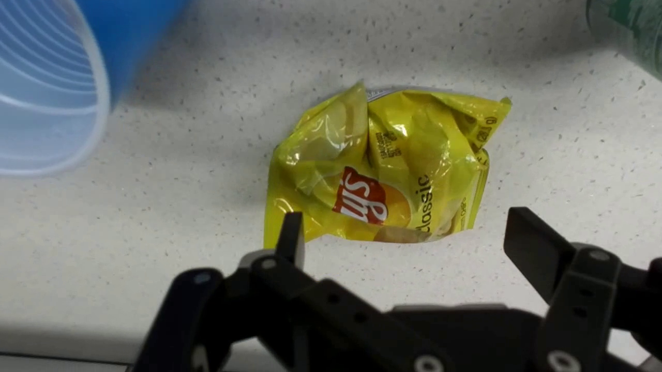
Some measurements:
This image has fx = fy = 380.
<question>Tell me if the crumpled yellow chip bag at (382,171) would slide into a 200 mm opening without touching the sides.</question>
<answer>yes</answer>
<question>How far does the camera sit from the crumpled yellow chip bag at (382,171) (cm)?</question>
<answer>23.0 cm</answer>
